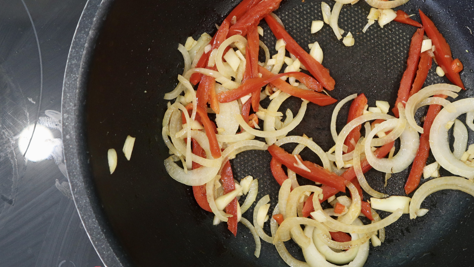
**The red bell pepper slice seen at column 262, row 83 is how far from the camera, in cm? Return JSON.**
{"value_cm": 26.0}

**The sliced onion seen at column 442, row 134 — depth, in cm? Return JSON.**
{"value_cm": 27.6}

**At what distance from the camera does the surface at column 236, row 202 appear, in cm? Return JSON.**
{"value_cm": 26.4}

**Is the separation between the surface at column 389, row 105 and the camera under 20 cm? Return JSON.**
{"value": false}

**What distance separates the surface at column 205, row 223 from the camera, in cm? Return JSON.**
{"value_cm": 26.4}

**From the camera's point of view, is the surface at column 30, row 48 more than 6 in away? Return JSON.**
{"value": true}

